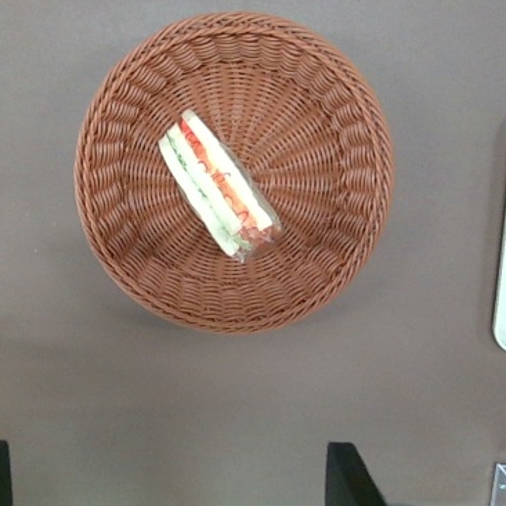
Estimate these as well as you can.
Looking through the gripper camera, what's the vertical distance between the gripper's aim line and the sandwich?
up 82 mm
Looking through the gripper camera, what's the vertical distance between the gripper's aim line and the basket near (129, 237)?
up 30 mm
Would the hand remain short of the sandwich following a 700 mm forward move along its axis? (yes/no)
no
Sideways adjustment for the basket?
left 70 mm
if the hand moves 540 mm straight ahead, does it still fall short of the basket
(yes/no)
no
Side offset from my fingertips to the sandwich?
right 19 mm
